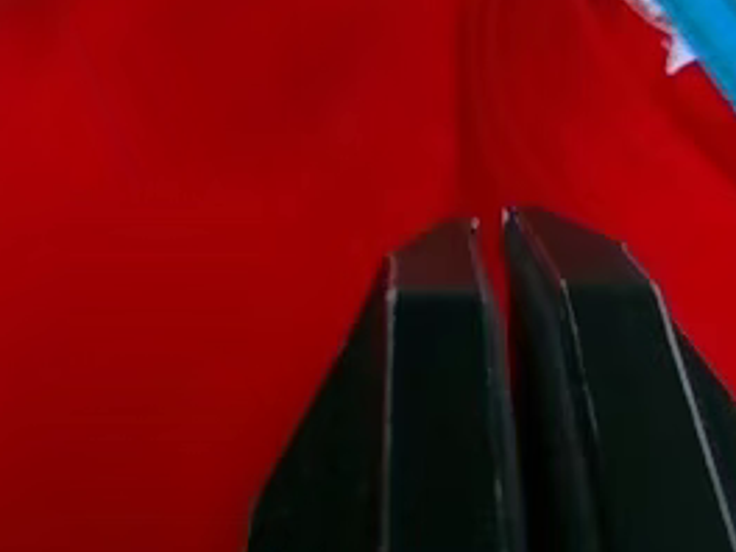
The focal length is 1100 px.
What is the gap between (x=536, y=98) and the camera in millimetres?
174

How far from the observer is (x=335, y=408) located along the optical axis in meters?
0.07

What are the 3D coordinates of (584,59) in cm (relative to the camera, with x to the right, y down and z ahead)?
(3.5, -3.5, 17.5)

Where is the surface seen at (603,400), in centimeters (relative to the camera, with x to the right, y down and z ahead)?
(1.4, 0.7, 6.6)

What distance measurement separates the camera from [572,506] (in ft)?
0.21

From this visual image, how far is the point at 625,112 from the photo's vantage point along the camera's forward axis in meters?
0.17

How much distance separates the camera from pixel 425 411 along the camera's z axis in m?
0.07

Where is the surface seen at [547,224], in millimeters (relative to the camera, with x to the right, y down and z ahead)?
(15, -4, 93)

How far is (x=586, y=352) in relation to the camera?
0.226 ft

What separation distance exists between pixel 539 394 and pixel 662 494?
0.040ft

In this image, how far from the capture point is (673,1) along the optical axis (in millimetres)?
172

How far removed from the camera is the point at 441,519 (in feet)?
0.20

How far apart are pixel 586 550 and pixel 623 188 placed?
11.2 centimetres

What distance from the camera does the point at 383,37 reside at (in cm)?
17.4
